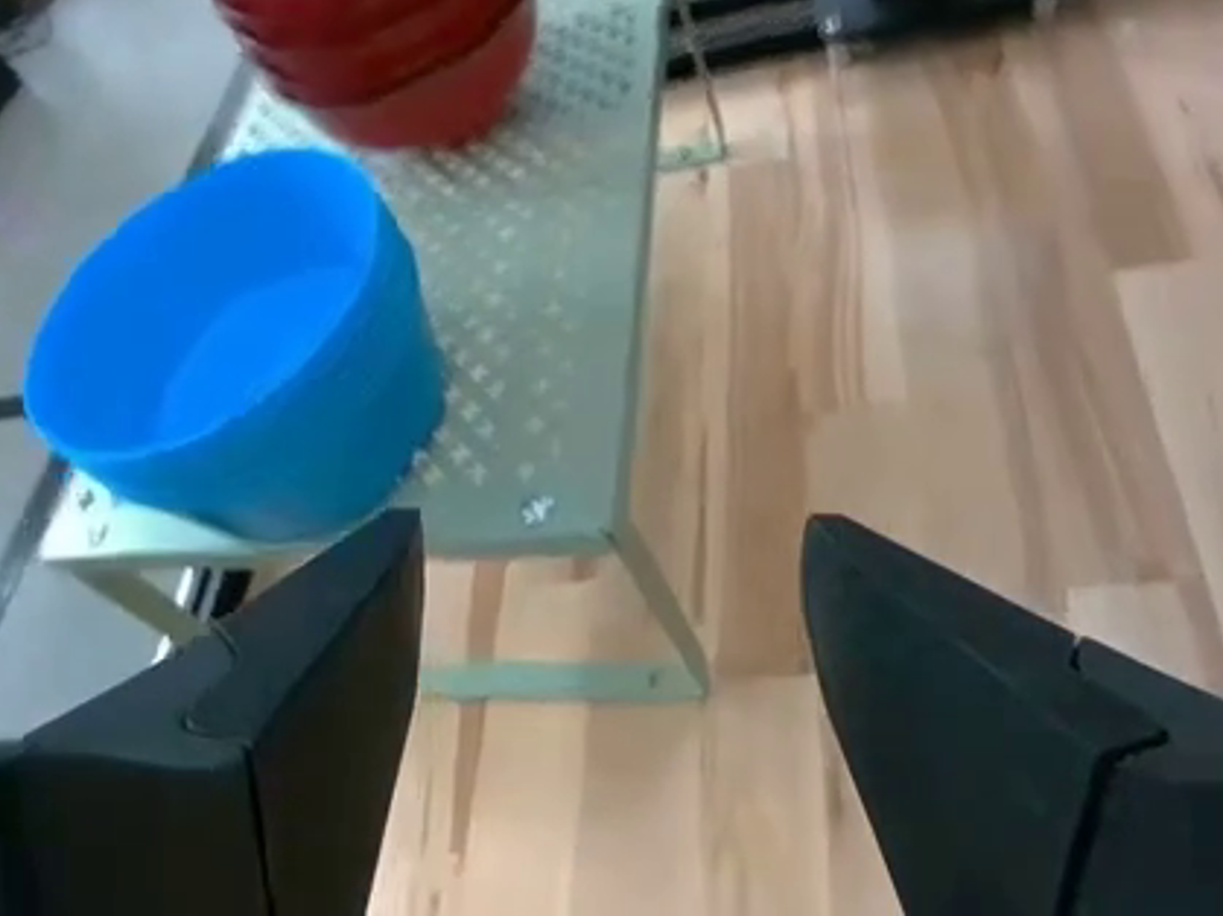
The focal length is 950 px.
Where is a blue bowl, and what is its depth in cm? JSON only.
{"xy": [255, 284], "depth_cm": 33.6}
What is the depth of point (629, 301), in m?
0.323
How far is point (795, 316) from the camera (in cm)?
47.0
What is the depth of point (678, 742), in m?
0.369
